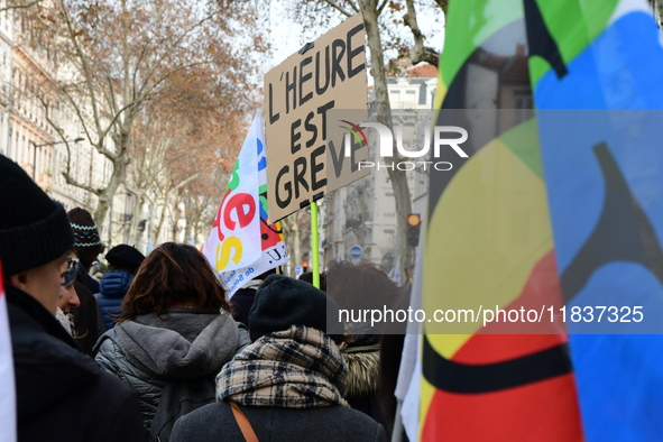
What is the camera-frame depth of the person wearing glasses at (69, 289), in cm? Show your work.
Edge pixels: (74, 253), (64, 329)
Real span parallel to the image plane ~ 22.5 cm
Span in the image = sqrt((74 - 64)**2 + (329 - 253)**2) = 77 px
Focal length ~ 830 px
Distance from the camera = focal length * real span / span in the image = 830 * 22.5 / 77 = 242.5 cm
